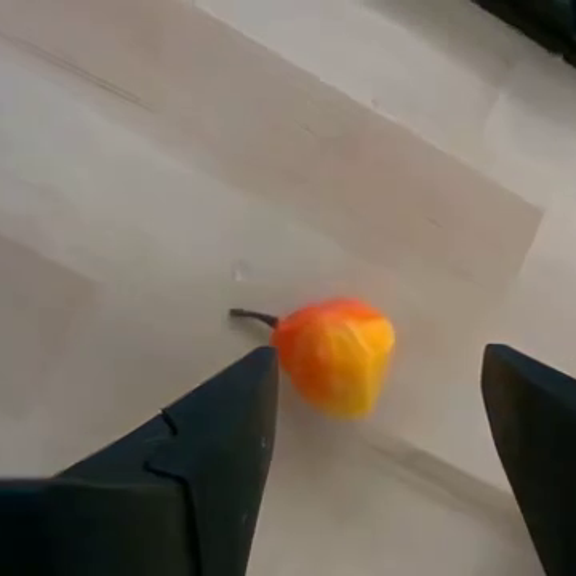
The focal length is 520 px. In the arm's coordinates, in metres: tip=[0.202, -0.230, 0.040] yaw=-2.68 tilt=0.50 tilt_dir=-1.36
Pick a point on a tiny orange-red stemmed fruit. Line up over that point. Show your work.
Tiny orange-red stemmed fruit: pixel (333, 338)
Where the gripper would land: (370, 369)
Gap right in the picture ≈ -0.009 m
Gap up in the picture ≈ 0.008 m
Picture right, in the arm's axes = (cos(yaw), sin(yaw)) = (cos(-2.68), sin(-2.68)) = (-0.895, -0.445)
Picture up, in the arm's axes = (-sin(yaw), cos(yaw)) = (0.445, -0.895)
Move = gap right × picture right + gap up × picture up = -0.009 × (-0.895, -0.445) + 0.008 × (0.445, -0.895) = (0.012, -0.003) m
New position = tip + move = (0.202, -0.230) + (0.012, -0.003) = (0.214, -0.233) m
Distance to move = √(0.012² + (-0.003)²) = 0.012 m
Lined up before the move (within 0.02 m)? 0.012 < 0.02, so yes
